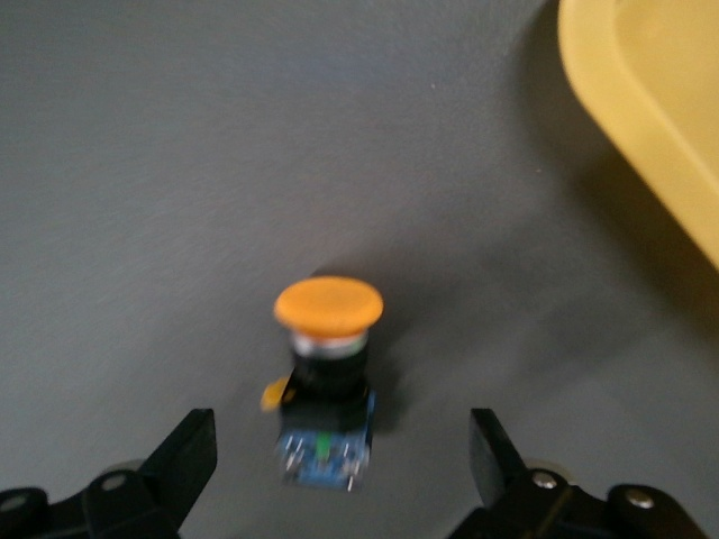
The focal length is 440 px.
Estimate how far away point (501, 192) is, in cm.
16.1
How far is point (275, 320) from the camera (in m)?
0.179
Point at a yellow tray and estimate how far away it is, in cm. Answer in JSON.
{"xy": [640, 58], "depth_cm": 14.5}
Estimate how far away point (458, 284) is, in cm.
17.3
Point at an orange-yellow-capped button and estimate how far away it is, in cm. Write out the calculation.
Position in the image: (322, 308)
Edges: (274, 307), (382, 307)
Apparent span = 382 − 274 = 108 px
Actual span ≈ 3.8 cm
Distance = focal length × actual span ÷ apparent span = 440 × 3.8 ÷ 108 = 15.5 cm
